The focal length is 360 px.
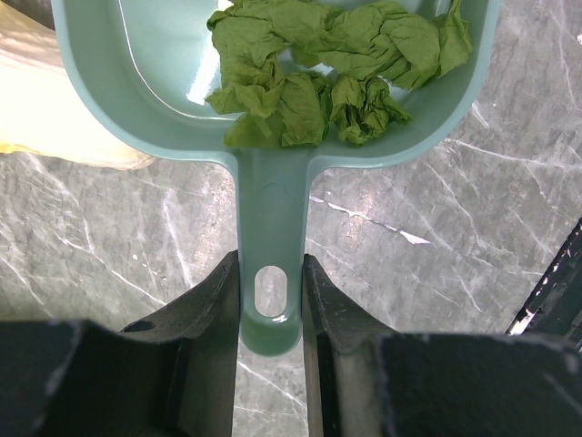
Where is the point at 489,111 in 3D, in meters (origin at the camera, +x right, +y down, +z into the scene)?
(0.146, -0.080, 0.258)

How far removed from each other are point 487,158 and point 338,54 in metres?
0.197

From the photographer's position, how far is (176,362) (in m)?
0.056

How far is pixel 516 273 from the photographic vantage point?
0.965 feet

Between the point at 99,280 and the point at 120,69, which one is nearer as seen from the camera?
the point at 120,69

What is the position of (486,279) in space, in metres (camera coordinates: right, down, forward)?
(0.165, 0.050, 0.296)

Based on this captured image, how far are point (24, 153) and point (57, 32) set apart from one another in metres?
0.210

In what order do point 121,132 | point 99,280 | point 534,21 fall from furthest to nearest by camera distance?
point 99,280 > point 534,21 > point 121,132

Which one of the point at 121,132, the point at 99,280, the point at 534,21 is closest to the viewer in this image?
the point at 121,132

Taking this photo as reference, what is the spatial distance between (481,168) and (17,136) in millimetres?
310

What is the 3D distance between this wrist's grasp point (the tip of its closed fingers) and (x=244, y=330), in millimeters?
30

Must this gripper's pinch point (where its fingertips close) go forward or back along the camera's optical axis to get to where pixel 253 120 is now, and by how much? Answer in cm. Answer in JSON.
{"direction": "back", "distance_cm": 2.8}

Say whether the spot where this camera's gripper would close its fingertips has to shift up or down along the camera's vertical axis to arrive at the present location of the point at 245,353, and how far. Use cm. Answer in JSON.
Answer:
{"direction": "down", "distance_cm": 10.2}

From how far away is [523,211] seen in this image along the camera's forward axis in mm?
279

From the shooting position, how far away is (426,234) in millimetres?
285

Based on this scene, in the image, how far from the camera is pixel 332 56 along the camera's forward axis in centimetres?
12.3

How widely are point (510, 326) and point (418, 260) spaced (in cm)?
10.7

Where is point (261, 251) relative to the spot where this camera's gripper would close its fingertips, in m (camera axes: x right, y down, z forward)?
(-0.005, -0.006, -0.014)

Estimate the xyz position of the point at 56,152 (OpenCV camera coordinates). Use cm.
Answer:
(-14.1, -4.1, 21.3)

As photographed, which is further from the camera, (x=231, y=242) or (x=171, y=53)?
(x=231, y=242)

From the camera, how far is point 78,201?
28.2cm

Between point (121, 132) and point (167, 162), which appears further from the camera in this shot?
point (167, 162)

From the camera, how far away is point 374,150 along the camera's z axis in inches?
4.99

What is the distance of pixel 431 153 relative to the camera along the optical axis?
267 mm

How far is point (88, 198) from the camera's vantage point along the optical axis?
28.2 cm

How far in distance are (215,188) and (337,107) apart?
167 millimetres

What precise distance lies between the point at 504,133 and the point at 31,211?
374mm
